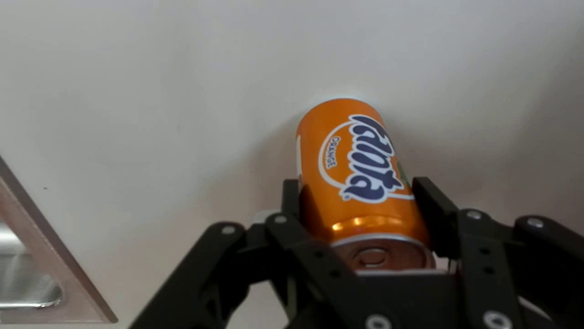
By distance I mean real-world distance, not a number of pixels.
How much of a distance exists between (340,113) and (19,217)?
273mm

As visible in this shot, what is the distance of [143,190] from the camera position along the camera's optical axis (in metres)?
0.257

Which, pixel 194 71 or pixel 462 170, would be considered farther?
pixel 462 170

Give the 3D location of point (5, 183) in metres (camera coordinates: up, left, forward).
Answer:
(-0.017, 0.214, 0.246)

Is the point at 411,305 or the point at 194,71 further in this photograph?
the point at 194,71

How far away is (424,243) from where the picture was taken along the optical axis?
0.134 meters

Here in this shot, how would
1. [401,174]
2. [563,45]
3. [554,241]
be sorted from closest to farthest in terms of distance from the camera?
[554,241] < [401,174] < [563,45]

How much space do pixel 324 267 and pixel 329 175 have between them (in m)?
0.067

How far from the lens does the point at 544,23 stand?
182mm

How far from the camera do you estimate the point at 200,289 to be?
8.8 cm

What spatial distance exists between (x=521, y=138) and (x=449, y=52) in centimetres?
9.0

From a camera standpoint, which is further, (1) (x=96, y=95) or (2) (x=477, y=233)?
(1) (x=96, y=95)

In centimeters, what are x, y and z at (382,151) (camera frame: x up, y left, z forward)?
(0.5, -4.2, 16.2)

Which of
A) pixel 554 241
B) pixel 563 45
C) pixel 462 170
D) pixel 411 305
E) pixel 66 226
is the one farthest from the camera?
pixel 66 226

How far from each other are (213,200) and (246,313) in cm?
18.4

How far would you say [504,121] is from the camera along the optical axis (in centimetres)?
22.1

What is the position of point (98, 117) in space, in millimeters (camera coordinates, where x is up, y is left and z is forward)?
(28, 127, 215)

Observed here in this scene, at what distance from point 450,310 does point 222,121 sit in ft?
0.568

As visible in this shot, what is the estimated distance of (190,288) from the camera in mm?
88

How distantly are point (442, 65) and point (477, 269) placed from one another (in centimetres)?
14.5

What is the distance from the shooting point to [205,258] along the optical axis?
0.333ft

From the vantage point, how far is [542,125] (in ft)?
0.732

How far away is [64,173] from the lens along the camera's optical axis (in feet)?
0.802
